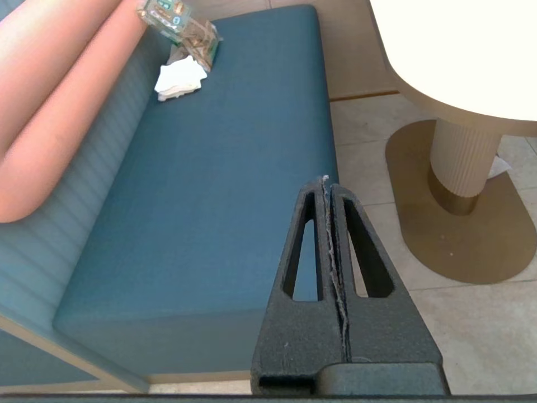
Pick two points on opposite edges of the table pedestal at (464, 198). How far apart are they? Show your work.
Actual span ~ 41.3 cm
Edges: (399, 223), (511, 182)
Span in the image = sqrt((511 - 399)**2 + (223 - 182)**2) = 119 px
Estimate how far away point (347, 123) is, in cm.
156.1
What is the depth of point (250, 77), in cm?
106.3
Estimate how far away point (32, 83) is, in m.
0.616
